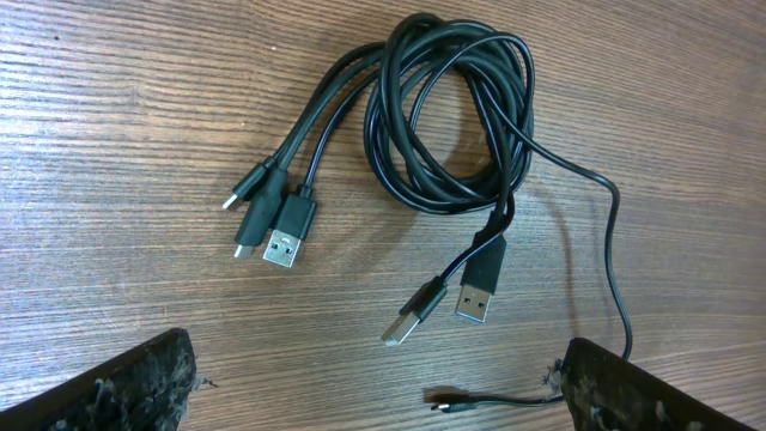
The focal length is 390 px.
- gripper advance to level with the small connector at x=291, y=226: 0.07 m
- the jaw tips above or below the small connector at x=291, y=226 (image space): below
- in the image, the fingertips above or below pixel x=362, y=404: above
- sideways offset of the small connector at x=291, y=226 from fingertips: left: 0.04 m
